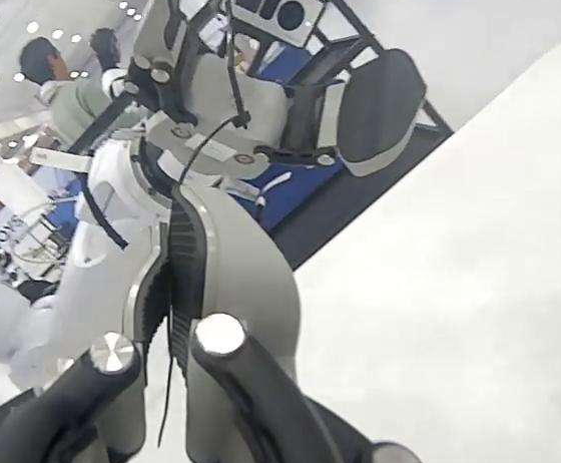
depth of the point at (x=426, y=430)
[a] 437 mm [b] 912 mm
a
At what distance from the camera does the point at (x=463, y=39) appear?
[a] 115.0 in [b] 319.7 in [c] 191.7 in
a
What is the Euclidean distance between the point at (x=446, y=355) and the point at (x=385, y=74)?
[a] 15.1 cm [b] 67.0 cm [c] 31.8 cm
c
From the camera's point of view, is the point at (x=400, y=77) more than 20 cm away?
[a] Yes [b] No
a
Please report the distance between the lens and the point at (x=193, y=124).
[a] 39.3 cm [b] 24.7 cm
b
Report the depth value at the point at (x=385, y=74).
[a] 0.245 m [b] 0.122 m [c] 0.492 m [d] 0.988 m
a
